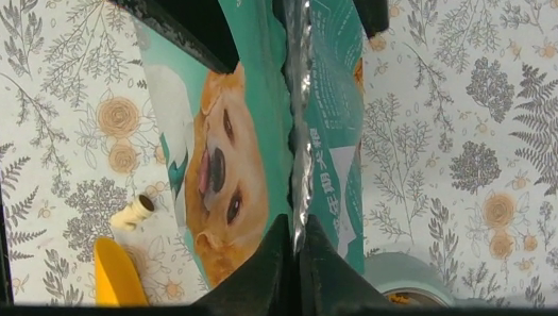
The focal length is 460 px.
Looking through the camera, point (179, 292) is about 48 centimeters away.
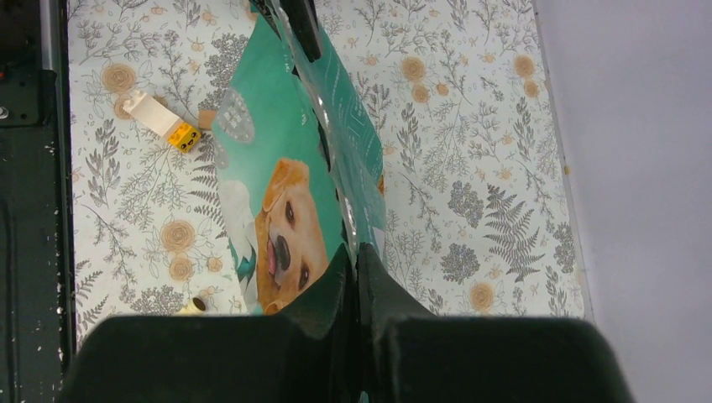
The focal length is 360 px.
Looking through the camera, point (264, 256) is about 25 centimeters away.
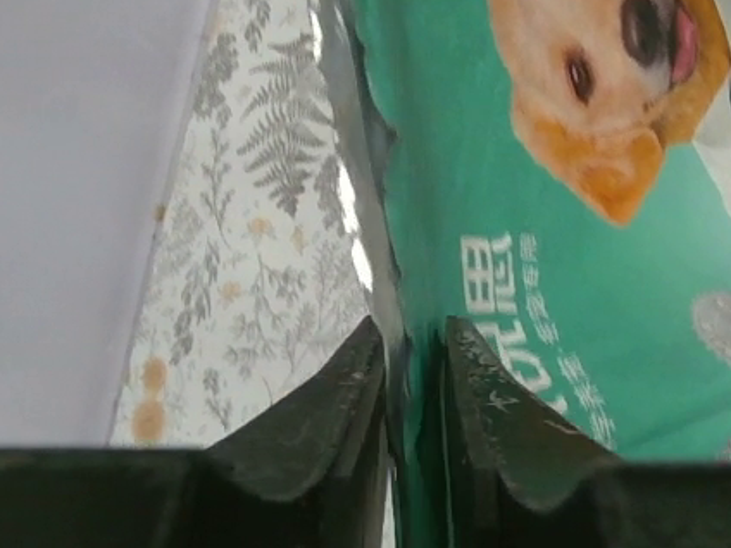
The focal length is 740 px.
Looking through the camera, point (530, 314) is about 18 centimeters away.
